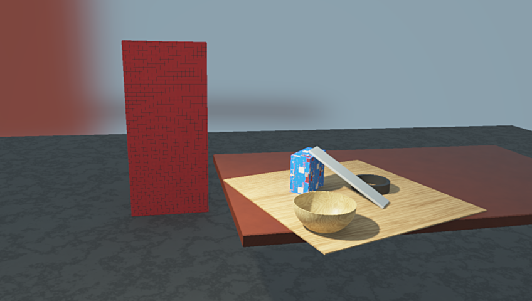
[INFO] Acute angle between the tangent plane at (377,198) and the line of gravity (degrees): 62
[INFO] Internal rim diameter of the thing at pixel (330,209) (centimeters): 12.2
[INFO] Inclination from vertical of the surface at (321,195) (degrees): 8
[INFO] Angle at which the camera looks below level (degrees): 15
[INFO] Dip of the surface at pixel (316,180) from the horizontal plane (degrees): 90
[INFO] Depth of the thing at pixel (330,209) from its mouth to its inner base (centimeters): 4.6
